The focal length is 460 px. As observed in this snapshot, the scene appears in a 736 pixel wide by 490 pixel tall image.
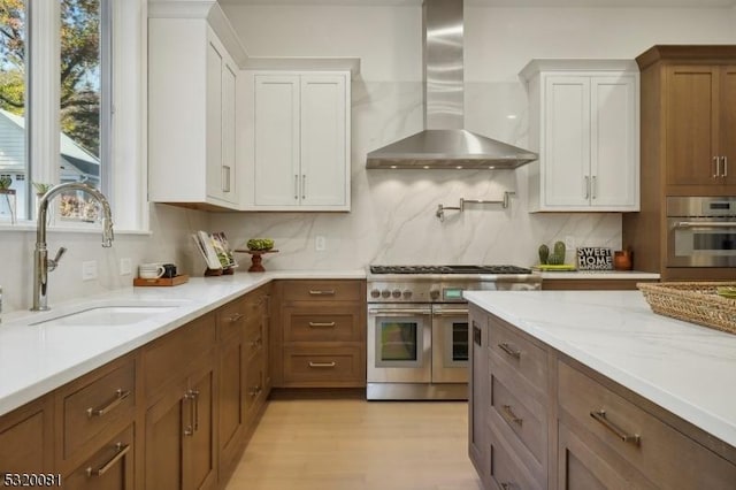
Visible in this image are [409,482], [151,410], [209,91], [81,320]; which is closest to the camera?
[151,410]

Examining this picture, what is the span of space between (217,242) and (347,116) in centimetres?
136

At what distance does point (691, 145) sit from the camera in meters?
3.35

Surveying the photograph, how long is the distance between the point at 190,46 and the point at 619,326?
266 cm

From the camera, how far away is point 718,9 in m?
4.00

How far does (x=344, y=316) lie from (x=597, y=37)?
3.25m

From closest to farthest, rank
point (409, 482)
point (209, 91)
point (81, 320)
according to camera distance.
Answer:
1. point (81, 320)
2. point (409, 482)
3. point (209, 91)

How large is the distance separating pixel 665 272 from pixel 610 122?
48.2 inches

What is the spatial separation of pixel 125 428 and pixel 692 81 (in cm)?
404

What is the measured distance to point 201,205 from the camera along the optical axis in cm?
309

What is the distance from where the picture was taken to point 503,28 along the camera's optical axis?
3963 mm

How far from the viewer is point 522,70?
383 centimetres

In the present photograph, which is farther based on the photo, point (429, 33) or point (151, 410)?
point (429, 33)

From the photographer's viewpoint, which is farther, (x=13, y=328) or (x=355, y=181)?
(x=355, y=181)

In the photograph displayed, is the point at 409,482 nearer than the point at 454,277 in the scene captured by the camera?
Yes

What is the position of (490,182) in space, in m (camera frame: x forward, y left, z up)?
(3.94, -1.05, 0.54)

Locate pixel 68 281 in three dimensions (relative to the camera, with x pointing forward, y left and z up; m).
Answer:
(1.96, 1.28, -0.15)

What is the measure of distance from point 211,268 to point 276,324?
0.61m

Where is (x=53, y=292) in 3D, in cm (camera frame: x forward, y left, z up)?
(186, 128, -19)

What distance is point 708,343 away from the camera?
3.46ft

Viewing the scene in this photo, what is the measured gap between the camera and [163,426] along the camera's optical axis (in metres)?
1.42

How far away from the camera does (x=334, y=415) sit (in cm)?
302

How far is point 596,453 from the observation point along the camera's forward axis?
1.03 metres
